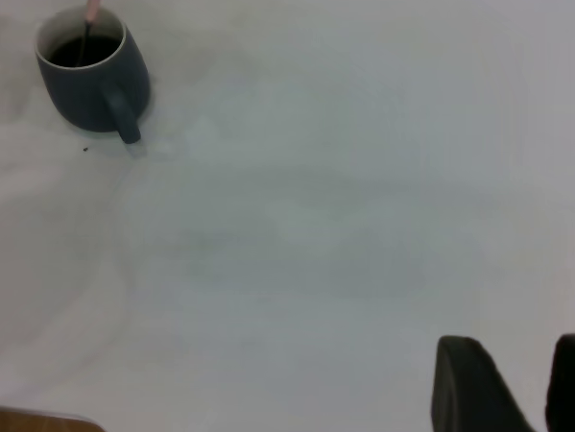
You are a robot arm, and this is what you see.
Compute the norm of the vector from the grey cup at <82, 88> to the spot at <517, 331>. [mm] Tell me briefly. Roughly 427 mm in a straight line.
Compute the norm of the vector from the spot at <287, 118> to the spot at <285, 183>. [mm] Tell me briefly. Roughly 79 mm in a straight line.
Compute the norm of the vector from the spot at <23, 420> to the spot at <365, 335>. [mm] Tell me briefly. Roughly 274 mm in a straight line.
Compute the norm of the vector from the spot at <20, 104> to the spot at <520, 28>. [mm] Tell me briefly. Roughly 547 mm in a straight line.
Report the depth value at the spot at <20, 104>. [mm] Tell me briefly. Approximately 598 mm.
